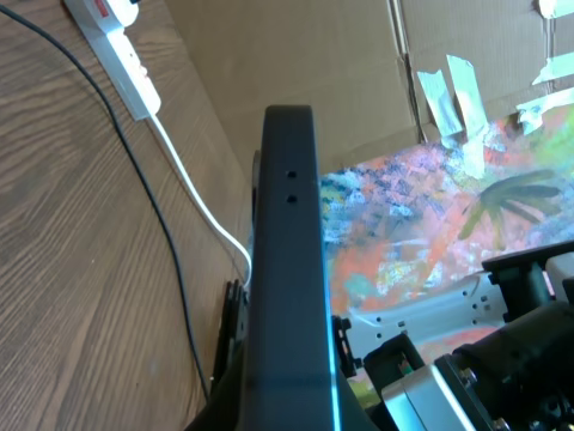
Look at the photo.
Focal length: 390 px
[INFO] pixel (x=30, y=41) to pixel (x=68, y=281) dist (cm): 21.8
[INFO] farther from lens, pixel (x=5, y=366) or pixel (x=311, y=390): pixel (x=5, y=366)
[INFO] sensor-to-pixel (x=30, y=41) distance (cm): 34.4
